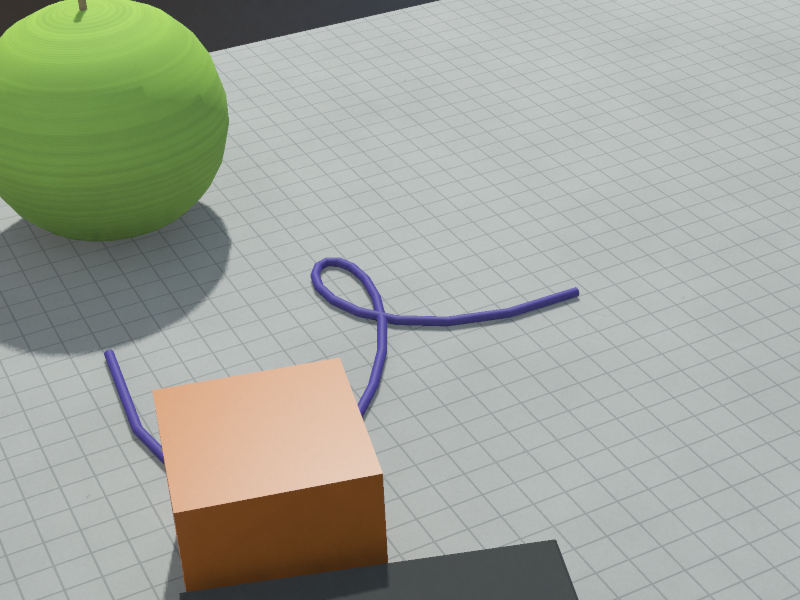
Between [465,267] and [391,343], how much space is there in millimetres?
48

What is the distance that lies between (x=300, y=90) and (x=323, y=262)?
0.140 metres

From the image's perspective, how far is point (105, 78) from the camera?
43.7 centimetres

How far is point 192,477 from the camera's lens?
309mm

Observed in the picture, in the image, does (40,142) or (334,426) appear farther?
(40,142)

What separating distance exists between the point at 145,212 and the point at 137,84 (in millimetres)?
42

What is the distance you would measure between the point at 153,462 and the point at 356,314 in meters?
0.085

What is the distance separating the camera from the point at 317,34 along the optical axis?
63.0cm

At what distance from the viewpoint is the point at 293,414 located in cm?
32.6

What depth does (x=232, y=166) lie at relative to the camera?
0.527m

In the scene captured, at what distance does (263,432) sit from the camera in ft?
1.052

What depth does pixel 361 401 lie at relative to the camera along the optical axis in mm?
399

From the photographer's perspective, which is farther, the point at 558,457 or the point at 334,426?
the point at 558,457

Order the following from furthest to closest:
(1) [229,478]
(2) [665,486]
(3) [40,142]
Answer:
(3) [40,142] > (2) [665,486] > (1) [229,478]

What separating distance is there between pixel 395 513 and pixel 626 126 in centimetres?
23.2

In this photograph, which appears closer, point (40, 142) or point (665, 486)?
point (665, 486)

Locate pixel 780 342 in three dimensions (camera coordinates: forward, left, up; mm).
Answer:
(420, -111, -12)

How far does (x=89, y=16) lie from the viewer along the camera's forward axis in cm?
45.0

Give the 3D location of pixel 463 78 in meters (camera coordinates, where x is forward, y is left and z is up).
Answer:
(0.585, -0.026, 0.090)

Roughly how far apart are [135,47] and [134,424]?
123mm

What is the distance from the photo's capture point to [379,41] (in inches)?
24.43

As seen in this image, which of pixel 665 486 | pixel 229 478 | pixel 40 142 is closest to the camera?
pixel 229 478

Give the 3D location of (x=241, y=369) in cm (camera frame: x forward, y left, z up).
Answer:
(41.9, 4.6, -2.0)
